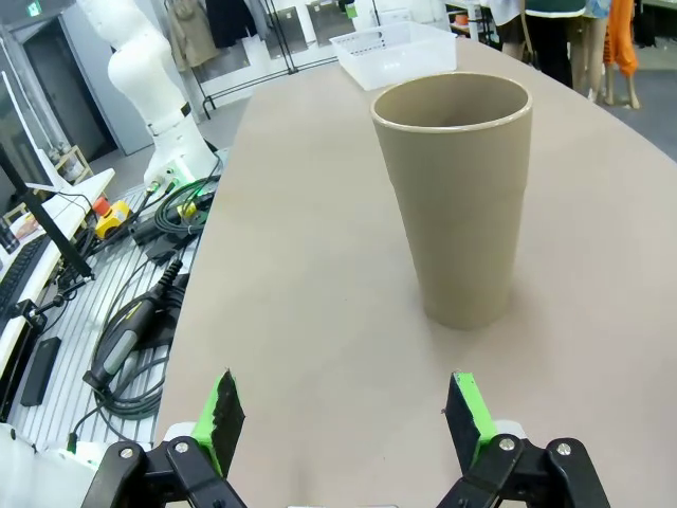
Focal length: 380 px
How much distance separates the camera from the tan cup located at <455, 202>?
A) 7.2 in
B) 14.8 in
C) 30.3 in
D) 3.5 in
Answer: A
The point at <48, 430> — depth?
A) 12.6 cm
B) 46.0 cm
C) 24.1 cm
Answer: B
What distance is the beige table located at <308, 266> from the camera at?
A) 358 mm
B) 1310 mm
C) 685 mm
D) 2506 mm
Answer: A
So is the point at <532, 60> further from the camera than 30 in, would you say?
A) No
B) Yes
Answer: B
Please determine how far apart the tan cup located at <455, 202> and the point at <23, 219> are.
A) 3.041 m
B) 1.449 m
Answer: B
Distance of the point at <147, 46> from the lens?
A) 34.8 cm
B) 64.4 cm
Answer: B
